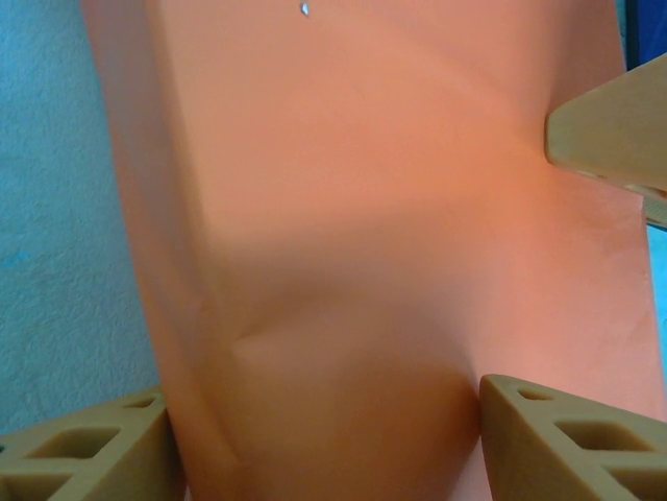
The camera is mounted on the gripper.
Of the spot at (490, 181) and the spot at (71, 461), the shallower in depth is the spot at (71, 461).
From the camera's viewpoint, the closer of the spot at (546, 99) and the spot at (188, 403) is the spot at (188, 403).
Relative to the camera, the spot at (639, 247) sits at a depth of 5 inches.
